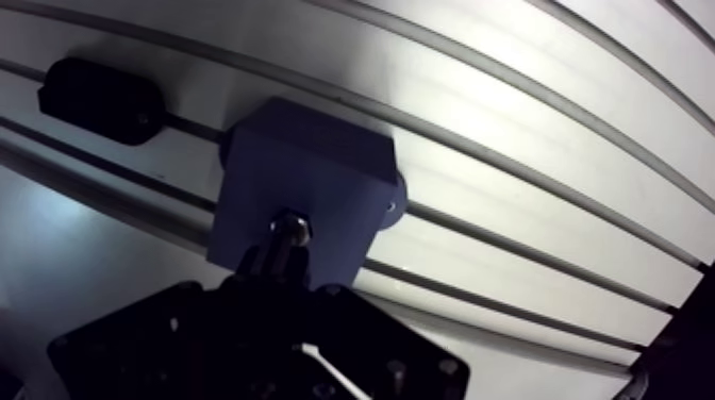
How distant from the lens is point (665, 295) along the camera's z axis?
0.277 m

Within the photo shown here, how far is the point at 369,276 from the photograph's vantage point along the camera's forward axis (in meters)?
0.283

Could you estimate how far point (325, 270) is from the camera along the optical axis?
19.6 centimetres

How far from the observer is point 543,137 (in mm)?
228

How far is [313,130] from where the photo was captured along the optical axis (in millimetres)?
199

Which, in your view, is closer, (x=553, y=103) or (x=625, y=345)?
(x=553, y=103)

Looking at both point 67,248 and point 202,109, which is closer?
point 202,109

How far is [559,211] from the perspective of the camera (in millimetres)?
250

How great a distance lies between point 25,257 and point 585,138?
1.549ft

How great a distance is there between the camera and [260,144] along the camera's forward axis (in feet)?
0.558

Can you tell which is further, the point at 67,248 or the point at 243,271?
the point at 67,248

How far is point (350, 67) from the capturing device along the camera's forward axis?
219 mm

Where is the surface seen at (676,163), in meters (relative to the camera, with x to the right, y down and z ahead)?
(0.233, -0.035, 0.225)

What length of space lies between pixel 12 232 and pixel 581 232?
0.477 m

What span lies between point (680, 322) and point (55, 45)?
59.4 cm

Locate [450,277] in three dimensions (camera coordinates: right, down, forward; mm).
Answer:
(68, 46, 278)

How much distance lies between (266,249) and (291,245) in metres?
0.011

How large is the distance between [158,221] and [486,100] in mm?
236

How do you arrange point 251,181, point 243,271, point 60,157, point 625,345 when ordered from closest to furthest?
point 243,271, point 251,181, point 60,157, point 625,345

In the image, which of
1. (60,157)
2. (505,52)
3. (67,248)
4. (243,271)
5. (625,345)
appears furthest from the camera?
(625,345)

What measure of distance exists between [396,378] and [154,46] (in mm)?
232

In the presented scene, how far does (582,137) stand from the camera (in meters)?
0.226

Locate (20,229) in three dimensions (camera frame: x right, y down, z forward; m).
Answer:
(-0.299, 0.016, 0.276)
